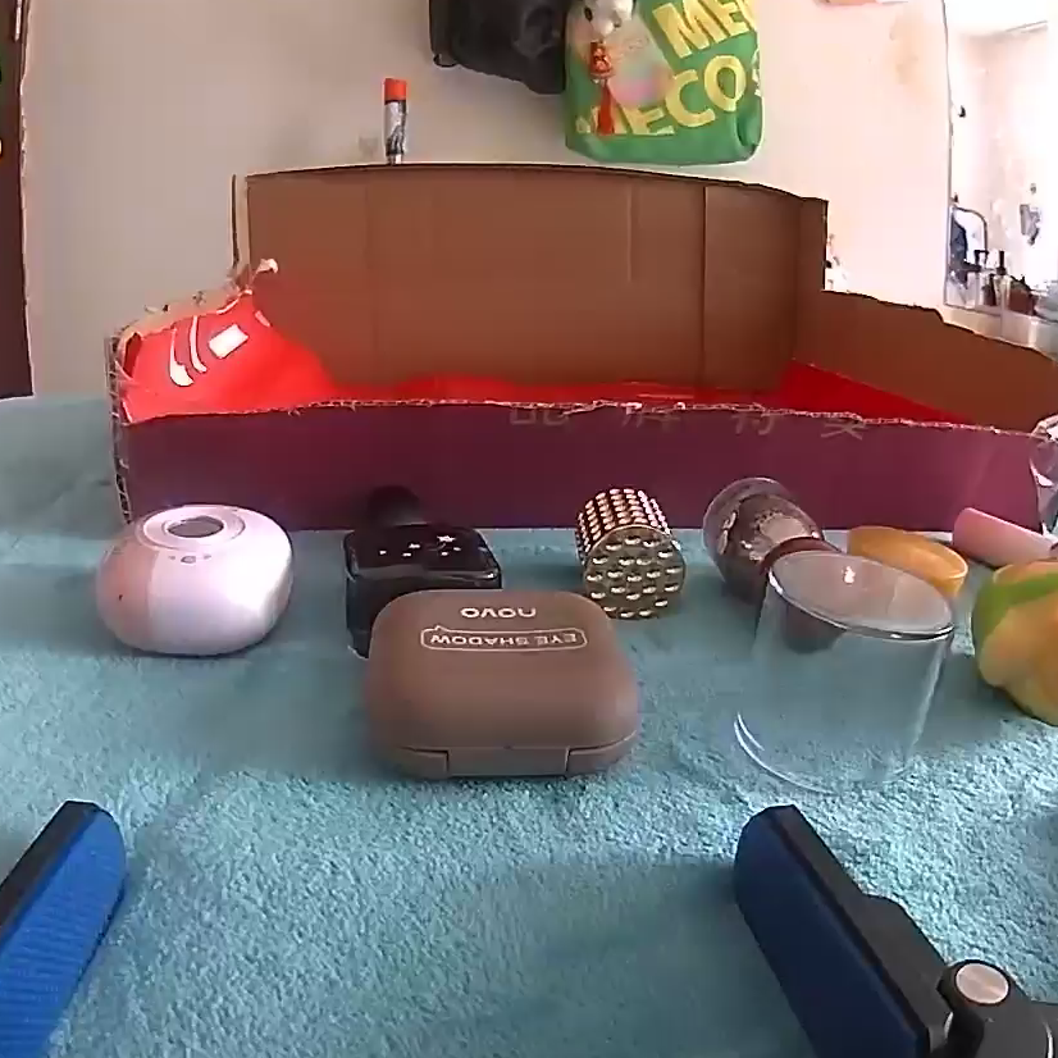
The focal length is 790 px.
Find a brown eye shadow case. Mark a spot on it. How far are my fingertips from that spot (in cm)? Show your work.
Where the fingertips would meet: at (423, 800), depth ~ 13.1 cm
Brown eye shadow case: at (478, 682), depth ~ 13.0 cm
Forward = object depth - fingertip depth = 13.0 - 13.1 = -0.1 cm
Right of the fingertips ~ 0.9 cm
Down from the fingertips ~ -2.0 cm
Total distance = sqrt(forward**2 + right**2 + down**2) = sqrt((-0.1)**2 + 0.9**2 + (-2.0)**2) = 2.2 cm
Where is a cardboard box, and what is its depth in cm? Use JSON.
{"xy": [528, 341], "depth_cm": 46.7}
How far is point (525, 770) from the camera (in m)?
0.129
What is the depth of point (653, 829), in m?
0.118
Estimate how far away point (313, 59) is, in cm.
110.9
